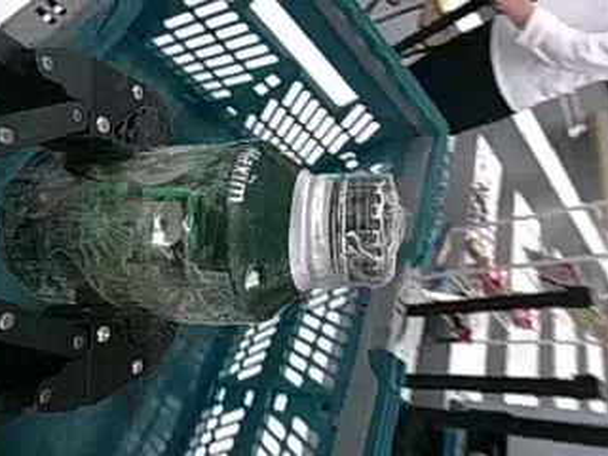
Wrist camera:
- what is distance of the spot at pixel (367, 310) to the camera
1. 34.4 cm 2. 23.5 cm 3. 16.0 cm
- 1
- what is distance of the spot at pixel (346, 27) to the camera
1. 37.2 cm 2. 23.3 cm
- 1
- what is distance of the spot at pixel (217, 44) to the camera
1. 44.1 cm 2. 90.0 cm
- 1
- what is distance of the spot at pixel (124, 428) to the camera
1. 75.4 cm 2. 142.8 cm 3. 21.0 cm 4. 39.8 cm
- 4
